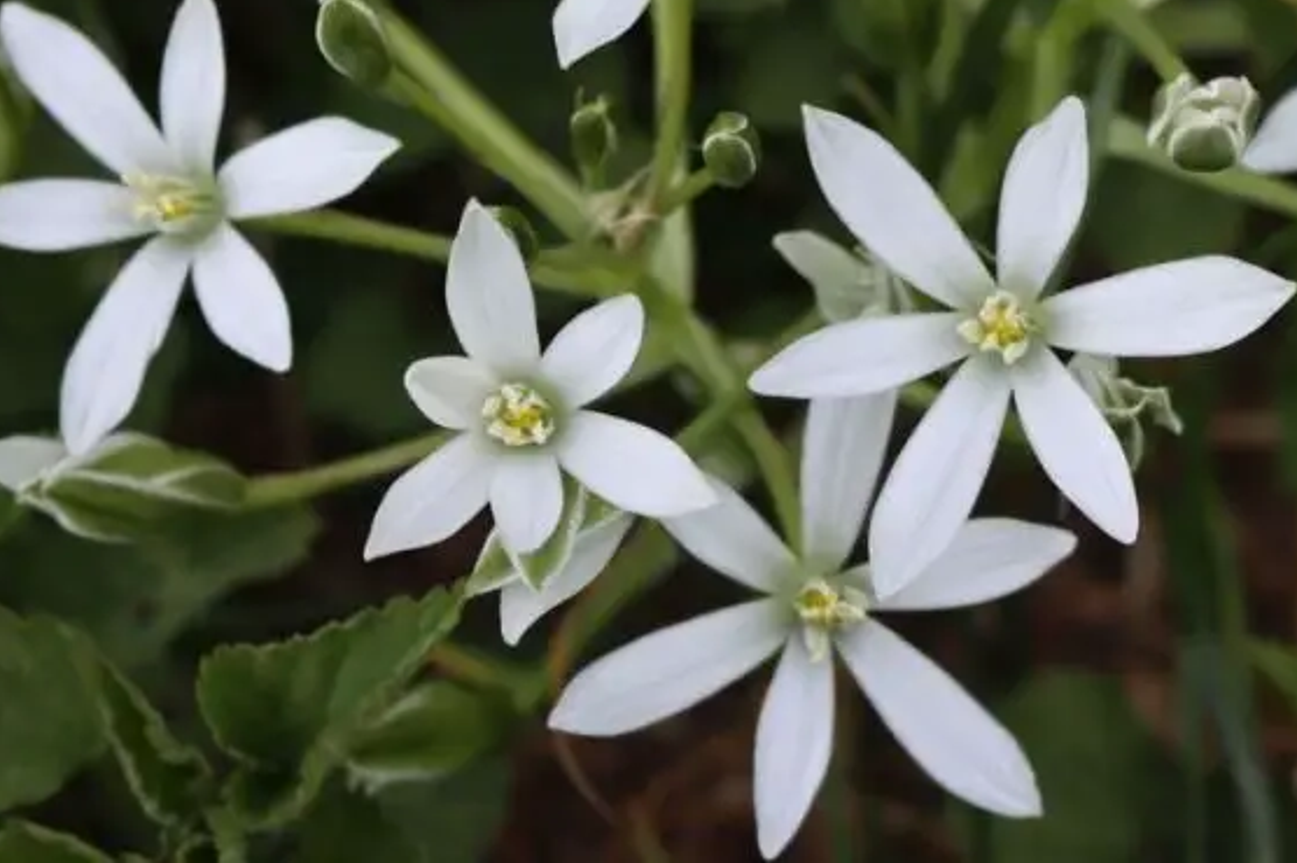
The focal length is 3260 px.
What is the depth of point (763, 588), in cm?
24.9
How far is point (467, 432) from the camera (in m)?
0.235
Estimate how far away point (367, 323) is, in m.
0.304
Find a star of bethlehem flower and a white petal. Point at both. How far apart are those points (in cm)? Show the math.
Star of bethlehem flower: at (997, 330), depth ≈ 23.3 cm
White petal: at (936, 474), depth ≈ 23.0 cm
Gap across the image ≈ 1.1 cm
Depth gap = 23.3 - 23.0 = 0.3 cm
Total distance = √(gap across the image² + depth gap²) = √(1.1² + 0.3²) = 1.1 cm
